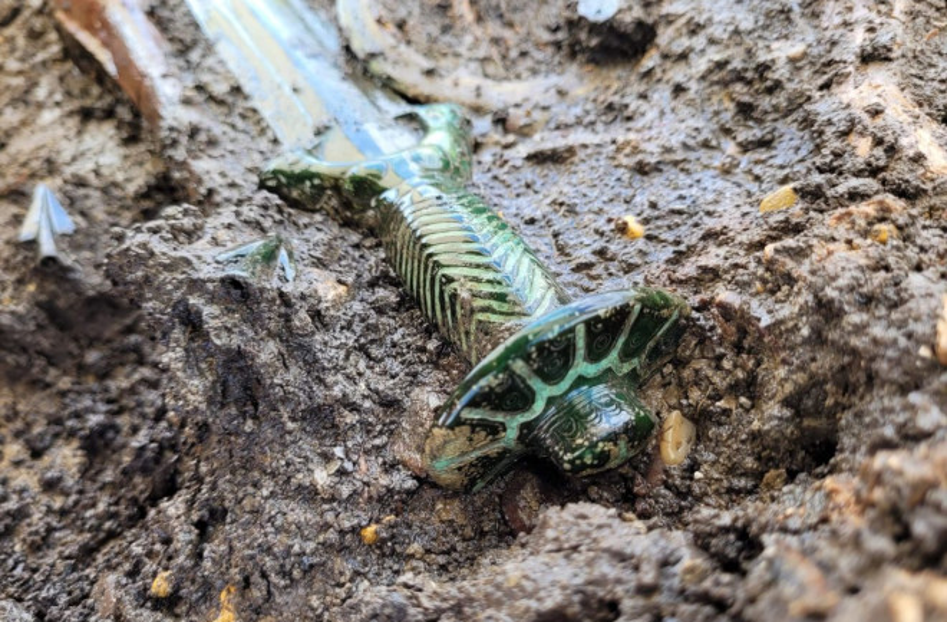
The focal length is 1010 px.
1 cm wide hole, the ribbed grip pass or not
No
I need the actual distance from the ribbed grip near [464, 263] to the small pebble near [676, 438], not the on-screen one.
5 cm
The small pebble near [676, 438] — how long is it?
1 cm
What's the depth of the ribbed grip in this frame?
20 cm
